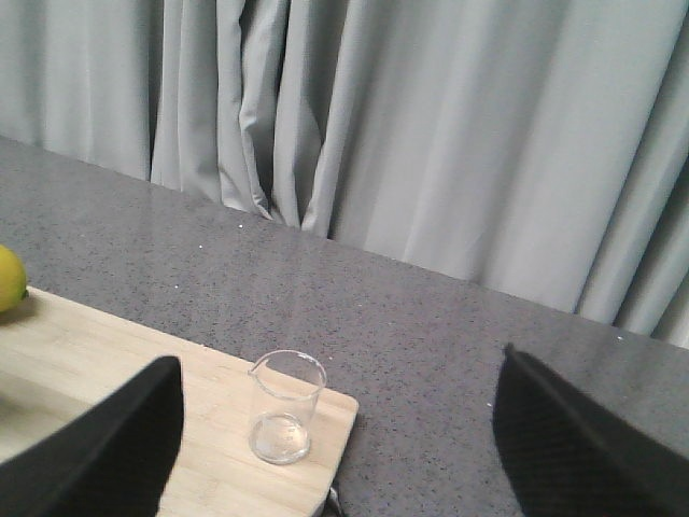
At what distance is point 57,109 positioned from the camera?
817 millimetres

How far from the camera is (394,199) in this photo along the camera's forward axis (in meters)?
0.73

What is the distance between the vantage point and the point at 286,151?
0.70m

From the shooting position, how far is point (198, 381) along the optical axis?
41.6cm

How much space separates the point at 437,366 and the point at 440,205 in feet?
0.78

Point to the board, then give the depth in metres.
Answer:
[210, 436], 0.370 metres

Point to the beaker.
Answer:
(285, 405)

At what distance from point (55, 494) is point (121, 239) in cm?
61.1

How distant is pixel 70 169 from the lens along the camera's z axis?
780mm

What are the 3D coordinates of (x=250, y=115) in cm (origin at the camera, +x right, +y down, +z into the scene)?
(-12.8, -17.1, 68.8)

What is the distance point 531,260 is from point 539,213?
0.06 m

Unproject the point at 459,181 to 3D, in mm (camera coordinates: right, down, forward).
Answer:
(141, -84, 671)

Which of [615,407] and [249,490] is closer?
[249,490]

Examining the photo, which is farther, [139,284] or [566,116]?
[566,116]

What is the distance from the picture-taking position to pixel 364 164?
0.73 m

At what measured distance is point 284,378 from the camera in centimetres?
39.1

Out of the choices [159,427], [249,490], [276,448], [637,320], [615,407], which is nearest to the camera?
[159,427]

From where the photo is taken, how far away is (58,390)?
1.253ft

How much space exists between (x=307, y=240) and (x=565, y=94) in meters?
0.37
